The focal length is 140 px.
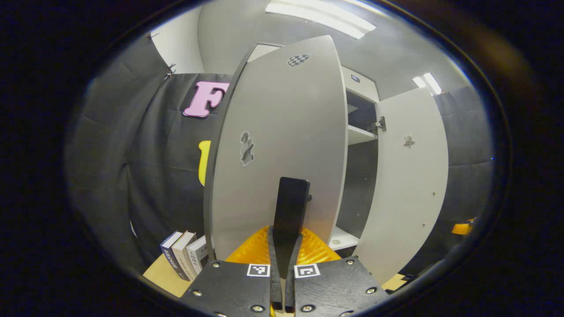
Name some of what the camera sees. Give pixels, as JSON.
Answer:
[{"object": "shelf", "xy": [359, 134]}]

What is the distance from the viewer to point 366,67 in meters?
0.303

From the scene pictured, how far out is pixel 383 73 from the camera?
30.6 cm

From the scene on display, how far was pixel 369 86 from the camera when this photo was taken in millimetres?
286
